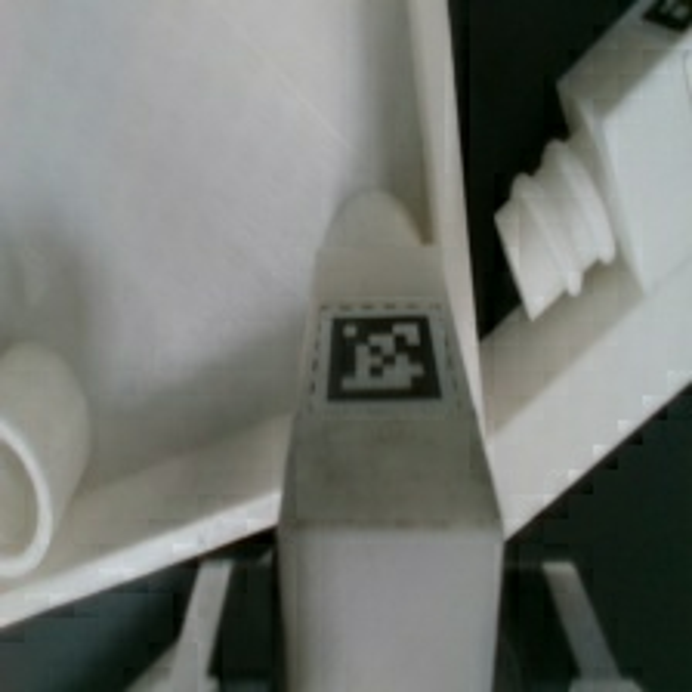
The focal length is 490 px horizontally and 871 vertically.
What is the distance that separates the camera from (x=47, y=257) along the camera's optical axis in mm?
153

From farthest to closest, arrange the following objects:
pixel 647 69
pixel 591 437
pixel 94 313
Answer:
pixel 94 313
pixel 591 437
pixel 647 69

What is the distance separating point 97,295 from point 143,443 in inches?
1.26

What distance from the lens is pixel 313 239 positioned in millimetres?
151

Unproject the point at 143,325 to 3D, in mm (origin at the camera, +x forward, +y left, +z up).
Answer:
(158, 67, 3)

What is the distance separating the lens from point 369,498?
65mm

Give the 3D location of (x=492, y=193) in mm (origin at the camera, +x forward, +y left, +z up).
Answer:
(149, -43, 25)

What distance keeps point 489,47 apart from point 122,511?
0.470 ft

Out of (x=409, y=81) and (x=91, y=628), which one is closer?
(x=409, y=81)

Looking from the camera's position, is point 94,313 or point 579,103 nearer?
point 579,103

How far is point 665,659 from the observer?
0.194 metres

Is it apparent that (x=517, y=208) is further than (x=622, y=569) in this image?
No

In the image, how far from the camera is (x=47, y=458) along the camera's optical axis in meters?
0.146

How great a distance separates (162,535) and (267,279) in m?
0.057

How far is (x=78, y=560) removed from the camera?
15.9cm

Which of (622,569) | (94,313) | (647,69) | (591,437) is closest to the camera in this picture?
(647,69)

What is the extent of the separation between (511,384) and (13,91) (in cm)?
15.1

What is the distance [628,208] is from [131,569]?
157 millimetres

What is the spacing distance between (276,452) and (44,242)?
8.0 centimetres

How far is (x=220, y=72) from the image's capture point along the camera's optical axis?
0.140 m

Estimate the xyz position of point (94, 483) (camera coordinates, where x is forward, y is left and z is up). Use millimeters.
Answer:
(172, 90, -28)

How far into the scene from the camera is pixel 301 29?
13.6 cm

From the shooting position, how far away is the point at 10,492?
0.153 meters
